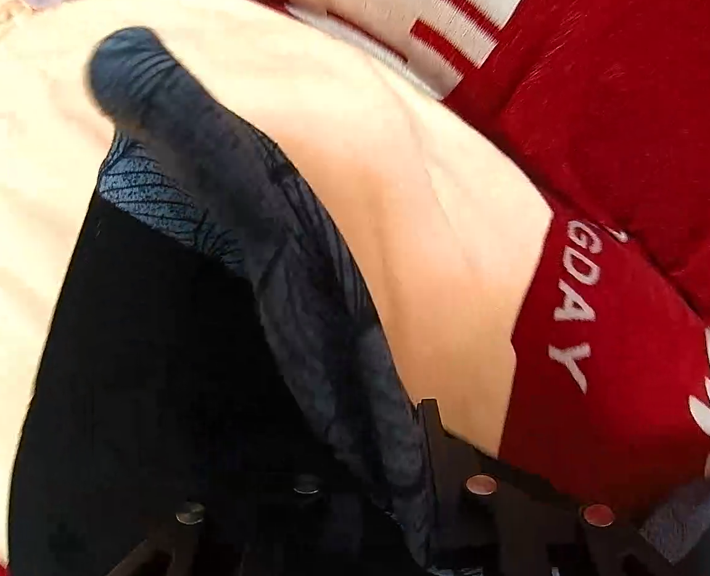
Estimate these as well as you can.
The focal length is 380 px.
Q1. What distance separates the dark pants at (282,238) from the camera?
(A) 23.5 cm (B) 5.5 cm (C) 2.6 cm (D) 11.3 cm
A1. D

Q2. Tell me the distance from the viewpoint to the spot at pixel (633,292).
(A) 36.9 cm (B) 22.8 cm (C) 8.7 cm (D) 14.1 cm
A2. B

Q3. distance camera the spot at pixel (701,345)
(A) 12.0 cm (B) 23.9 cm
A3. B

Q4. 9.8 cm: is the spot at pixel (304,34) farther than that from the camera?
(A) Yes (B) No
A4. A

